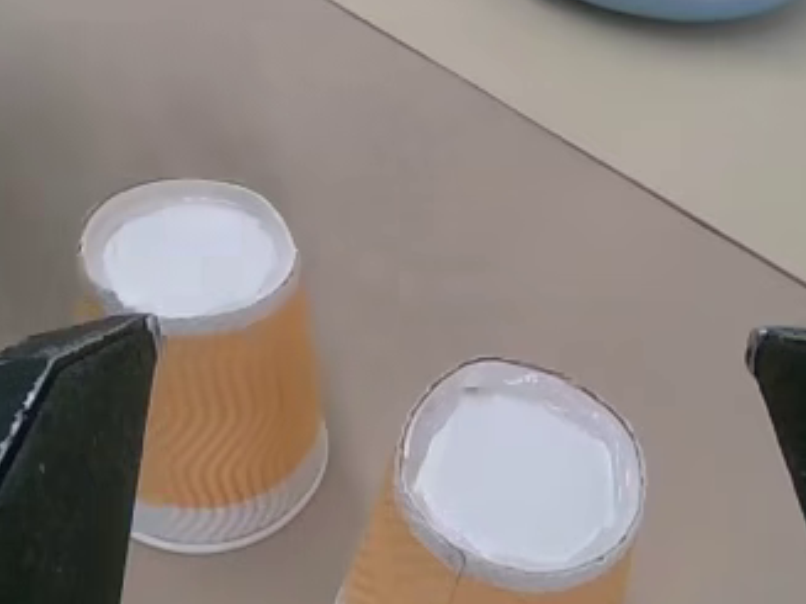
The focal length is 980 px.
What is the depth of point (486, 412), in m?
0.207
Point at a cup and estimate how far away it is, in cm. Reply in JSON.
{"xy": [198, 257], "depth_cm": 23.0}
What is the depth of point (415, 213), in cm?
37.8
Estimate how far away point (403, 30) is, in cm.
47.3
